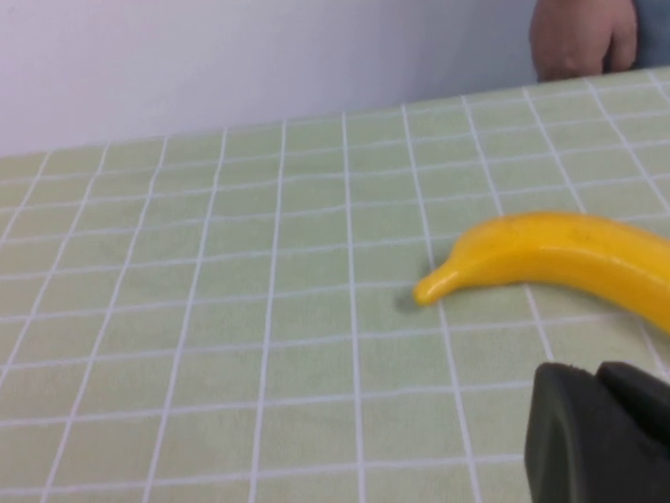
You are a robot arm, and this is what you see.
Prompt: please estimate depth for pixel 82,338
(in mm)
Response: 396mm.

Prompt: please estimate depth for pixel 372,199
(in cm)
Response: 47cm.

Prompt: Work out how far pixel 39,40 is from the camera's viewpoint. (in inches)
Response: 25in.

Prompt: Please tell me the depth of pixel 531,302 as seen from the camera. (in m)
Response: 0.38m.

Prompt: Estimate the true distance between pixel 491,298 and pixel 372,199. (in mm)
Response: 125mm.

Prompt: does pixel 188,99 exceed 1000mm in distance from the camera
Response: No.

